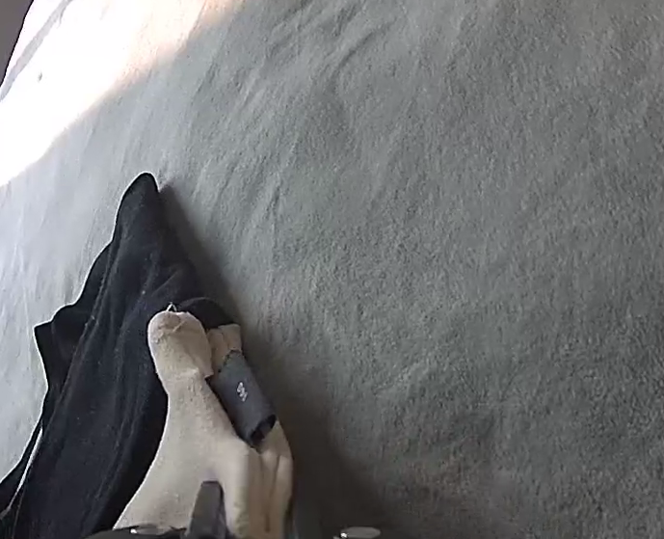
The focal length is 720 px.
From where the picture was taken, the spot at 248,352 is about 26 cm away.
From where the picture was taken, the spot at 489,324 is about 18 cm away.
From where the picture was taken, the spot at 346,15 is about 28 cm away.
From where the picture was taken, the spot at 339,279 is about 23 cm away.
